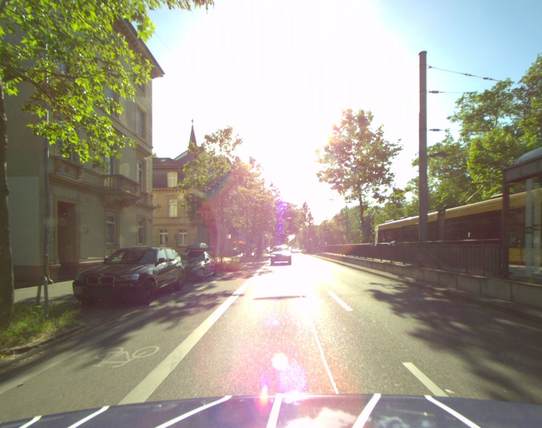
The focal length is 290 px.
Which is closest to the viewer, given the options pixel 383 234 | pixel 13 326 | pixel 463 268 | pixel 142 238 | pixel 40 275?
pixel 13 326

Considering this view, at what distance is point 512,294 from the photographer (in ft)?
19.7

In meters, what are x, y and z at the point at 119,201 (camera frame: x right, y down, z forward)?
(-8.10, -0.57, 15.94)

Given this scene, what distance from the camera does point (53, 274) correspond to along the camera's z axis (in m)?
12.3

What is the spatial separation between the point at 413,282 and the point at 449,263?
1.47 metres

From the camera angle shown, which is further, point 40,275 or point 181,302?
point 40,275

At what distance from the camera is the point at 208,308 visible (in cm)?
791

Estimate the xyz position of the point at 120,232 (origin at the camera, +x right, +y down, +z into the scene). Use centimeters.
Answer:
(-894, 119, 1758)

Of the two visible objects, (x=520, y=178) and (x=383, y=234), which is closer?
(x=520, y=178)

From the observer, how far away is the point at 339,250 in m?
26.1

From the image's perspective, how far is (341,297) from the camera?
8.11m

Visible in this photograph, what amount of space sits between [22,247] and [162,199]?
23274mm

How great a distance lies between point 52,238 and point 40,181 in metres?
2.30

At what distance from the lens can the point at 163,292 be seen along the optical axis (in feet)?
30.1

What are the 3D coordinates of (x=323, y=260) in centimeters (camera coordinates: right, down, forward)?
(499, 443, 2707)

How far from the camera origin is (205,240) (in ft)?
122

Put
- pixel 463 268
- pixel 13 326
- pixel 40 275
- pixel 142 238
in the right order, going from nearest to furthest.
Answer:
pixel 13 326 < pixel 463 268 < pixel 40 275 < pixel 142 238

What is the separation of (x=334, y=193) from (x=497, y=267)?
16097 mm

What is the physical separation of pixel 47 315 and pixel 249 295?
18.5ft

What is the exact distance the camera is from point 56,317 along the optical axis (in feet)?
19.6

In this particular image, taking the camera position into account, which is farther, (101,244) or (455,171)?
(455,171)

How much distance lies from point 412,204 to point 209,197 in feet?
164

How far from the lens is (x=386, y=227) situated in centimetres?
2483
